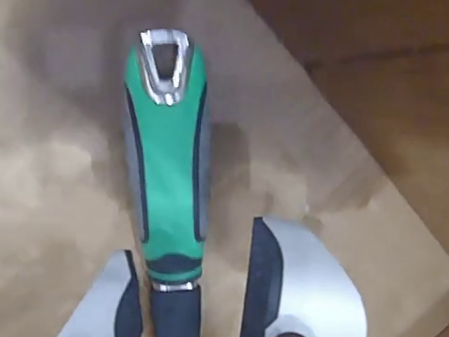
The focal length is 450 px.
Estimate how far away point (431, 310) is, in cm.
21.7
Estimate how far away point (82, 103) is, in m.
0.164
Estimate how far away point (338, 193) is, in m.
0.191
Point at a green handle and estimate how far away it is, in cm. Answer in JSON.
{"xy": [168, 124], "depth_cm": 14.3}
